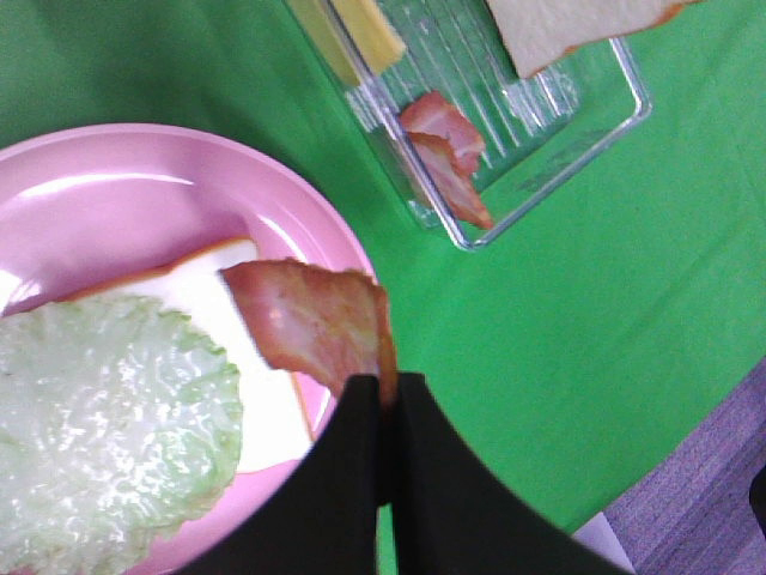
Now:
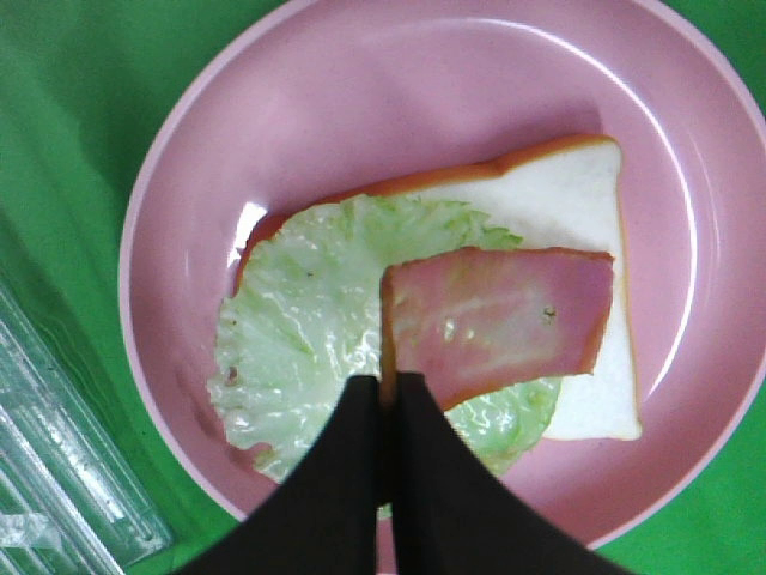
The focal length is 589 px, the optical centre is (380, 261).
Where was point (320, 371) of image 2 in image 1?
[29, 459]
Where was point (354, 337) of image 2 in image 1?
[58, 421]
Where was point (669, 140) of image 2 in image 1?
[290, 235]
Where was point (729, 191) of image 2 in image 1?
[334, 264]
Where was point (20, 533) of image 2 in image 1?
out of view
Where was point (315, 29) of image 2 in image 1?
out of view
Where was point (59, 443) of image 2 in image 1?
out of view
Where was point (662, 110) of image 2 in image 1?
[279, 216]
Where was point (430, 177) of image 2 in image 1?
[112, 281]
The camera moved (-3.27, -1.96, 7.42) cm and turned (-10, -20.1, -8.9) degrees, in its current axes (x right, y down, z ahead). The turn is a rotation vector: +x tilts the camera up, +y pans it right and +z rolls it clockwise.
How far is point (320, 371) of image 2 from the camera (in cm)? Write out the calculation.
Match in image 1: (29, 459)
Lens distortion: small
Corrected for the turn = (29, 459) rotated by (10, 20.1, 8.9) degrees = (261, 299)
Parallax in y = 299 - 371 = -72 px
Pixels from centre = 299 - 261 = 38 px
Depth = (focal length * move down - pixels from centre * move ahead) / parallax = (589 * (-1.96) - 38 * 7.42) / (-72) = (-1154.44 - 281.96) / (-72) = -1436.4 / (-72) = 20.0 cm
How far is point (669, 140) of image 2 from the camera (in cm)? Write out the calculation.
Match in image 1: (290, 235)
Lens distortion: small
Corrected for the turn = (290, 235) rotated by (10, 20.1, 8.9) degrees = (513, 131)
Parallax in x = 513 - 669 = -156 px
Pixels from centre = 513 - 380 = 133 px
Depth = (focal length * move right - pixels from centre * move ahead) / parallax = (589 * (-3.27) - 133 * 7.42) / (-156) = (-1926.03 - 986.86) / (-156) = -2912.89 / (-156) = 18.7 cm
